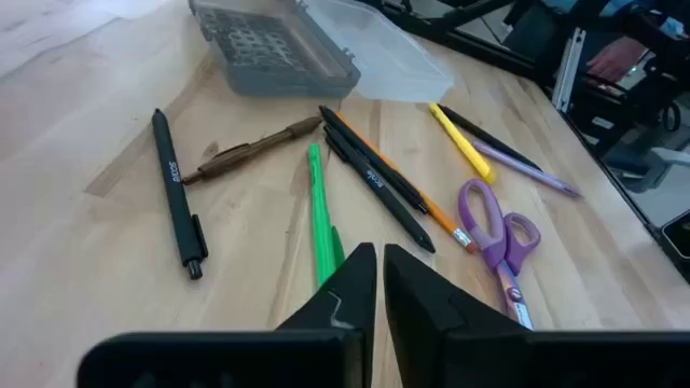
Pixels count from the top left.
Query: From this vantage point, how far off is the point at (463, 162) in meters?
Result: 0.356 m
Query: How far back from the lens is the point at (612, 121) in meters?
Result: 0.699 m
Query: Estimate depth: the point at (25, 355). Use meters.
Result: 0.136 m
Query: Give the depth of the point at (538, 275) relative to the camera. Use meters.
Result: 0.272 m
